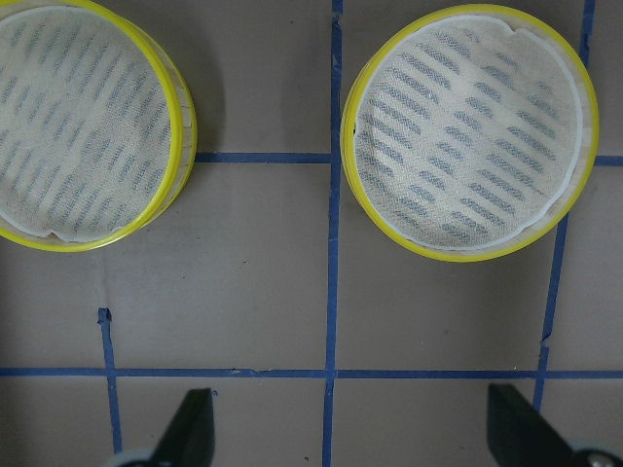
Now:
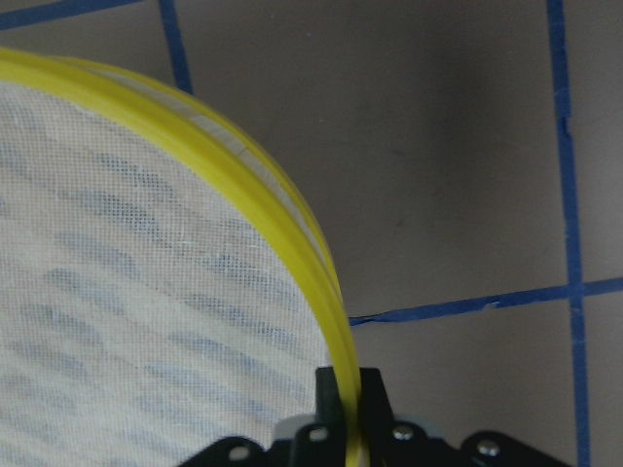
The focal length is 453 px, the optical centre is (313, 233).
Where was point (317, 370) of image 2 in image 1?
moved
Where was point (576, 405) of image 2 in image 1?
[557, 245]
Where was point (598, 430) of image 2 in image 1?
[568, 267]
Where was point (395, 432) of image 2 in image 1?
on the gripper
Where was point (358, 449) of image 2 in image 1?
moved
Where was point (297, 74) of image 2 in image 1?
out of view
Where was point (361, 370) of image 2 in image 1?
on the gripper
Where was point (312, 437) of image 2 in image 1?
on the gripper
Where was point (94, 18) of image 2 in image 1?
out of view
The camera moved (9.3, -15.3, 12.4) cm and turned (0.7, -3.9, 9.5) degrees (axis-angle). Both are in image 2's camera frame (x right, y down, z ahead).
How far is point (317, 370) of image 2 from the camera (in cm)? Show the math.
In image 1: it moved, so can't triangulate
Depth by eye ~ 15.6 cm
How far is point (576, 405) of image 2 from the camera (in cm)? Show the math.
In image 1: (557, 245)
Lens distortion: small
Corrected for the turn = (557, 245) rotated by (-0.7, 3.9, -9.5) degrees = (597, 206)
Shift in y = 206 - 405 = -199 px
Pixels from centre = 206 - 233 = -27 px
Depth = (focal length * move down - pixels from centre * move ahead) / shift = (453 * (-15.3) - (-27) * 12.4) / (-199) = (-6930.9 - (-334.8)) / (-199) = -6596.1 / (-199) = 33.1 cm
